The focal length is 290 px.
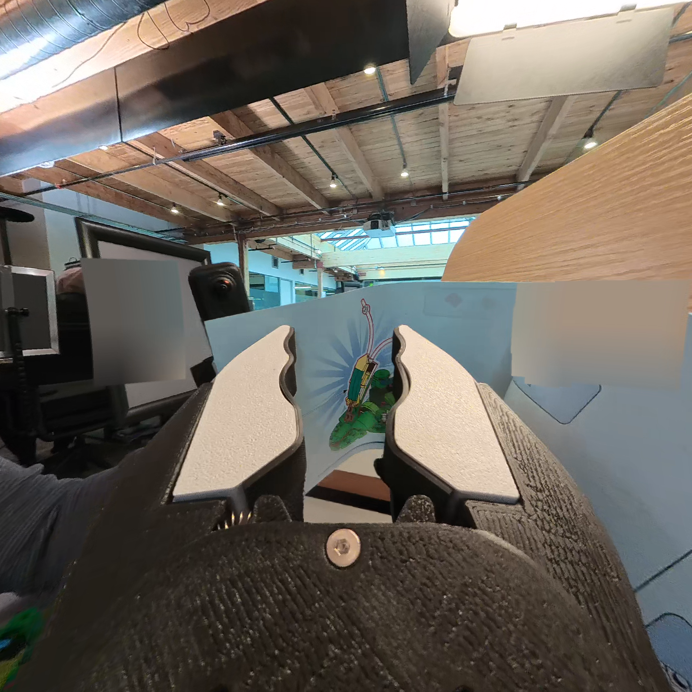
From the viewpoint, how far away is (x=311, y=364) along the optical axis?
141 mm

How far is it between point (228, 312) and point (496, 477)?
0.842 ft

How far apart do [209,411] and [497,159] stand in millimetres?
5880

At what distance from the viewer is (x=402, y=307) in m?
0.156

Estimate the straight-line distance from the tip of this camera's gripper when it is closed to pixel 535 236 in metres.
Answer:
0.153

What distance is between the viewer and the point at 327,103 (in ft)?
10.239

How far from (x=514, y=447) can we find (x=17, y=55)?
342.5 cm

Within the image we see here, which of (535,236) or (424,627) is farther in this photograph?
(535,236)

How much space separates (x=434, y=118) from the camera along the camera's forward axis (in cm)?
363.1

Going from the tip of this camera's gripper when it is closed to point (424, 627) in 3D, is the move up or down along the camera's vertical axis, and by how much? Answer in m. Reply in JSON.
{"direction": "down", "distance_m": 0.050}

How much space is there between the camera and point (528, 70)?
1.223 ft

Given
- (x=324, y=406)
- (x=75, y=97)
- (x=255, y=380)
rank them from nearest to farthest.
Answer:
1. (x=255, y=380)
2. (x=324, y=406)
3. (x=75, y=97)

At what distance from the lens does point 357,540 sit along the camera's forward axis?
51 mm

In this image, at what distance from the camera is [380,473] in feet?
1.285

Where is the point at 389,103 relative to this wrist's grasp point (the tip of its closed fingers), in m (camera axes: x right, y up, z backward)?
(0.445, 2.461, -2.812)

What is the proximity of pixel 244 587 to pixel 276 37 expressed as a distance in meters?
2.605

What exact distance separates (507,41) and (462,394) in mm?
522

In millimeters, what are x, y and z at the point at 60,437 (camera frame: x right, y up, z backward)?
(-1414, -453, -1439)

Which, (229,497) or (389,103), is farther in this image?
(389,103)

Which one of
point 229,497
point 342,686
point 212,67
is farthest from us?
point 212,67

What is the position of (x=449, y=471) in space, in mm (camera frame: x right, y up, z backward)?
(23, -28, -65)

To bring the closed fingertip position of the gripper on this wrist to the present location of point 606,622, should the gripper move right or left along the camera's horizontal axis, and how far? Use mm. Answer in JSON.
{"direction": "right", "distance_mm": 40}

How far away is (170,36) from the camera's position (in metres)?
1.916

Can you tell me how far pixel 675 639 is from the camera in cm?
7.7

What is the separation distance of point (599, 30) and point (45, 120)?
161.75 inches

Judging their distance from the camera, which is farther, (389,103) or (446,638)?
(389,103)

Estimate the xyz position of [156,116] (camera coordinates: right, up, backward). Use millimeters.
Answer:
(-1431, 1736, -2197)
